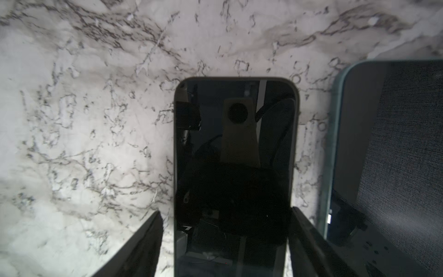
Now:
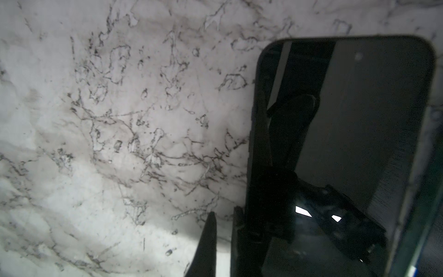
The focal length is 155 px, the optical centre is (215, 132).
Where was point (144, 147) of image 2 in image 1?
[98, 181]
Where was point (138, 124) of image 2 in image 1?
[90, 161]
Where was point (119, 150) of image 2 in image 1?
[76, 187]
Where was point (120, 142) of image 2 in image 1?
[76, 179]
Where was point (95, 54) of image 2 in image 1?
[45, 104]
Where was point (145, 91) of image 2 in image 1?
[93, 131]
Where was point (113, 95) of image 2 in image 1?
[65, 138]
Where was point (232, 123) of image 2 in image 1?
[170, 151]
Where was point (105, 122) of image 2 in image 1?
[60, 164]
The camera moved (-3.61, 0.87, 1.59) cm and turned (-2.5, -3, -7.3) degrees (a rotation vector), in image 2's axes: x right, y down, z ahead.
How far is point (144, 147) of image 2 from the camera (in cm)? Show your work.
In image 1: (98, 181)
Lens distortion: small
Corrected for the turn = (98, 181) rotated by (2.5, 3, 7.3) degrees = (107, 158)
Disparity in x = 107 - 144 = -37 px
Pixels from centre = 107 - 215 = -108 px
Depth = (focal length · move right - pixels from centre · move ahead) / disparity = (155 · (-3.61) - (-108) · 1.59) / (-37) = (-559.55 - (-171.72)) / (-37) = -387.83 / (-37) = 10.5 cm
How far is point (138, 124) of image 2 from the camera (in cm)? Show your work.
In image 1: (90, 161)
Lens distortion: small
Corrected for the turn = (90, 161) rotated by (2.5, 3, 7.3) degrees = (101, 138)
Disparity in x = 101 - 138 = -37 px
Pixels from centre = 101 - 215 = -114 px
Depth = (focal length · move right - pixels from centre · move ahead) / disparity = (155 · (-3.61) - (-114) · 1.59) / (-37) = (-559.55 - (-181.26)) / (-37) = -378.29 / (-37) = 10.2 cm
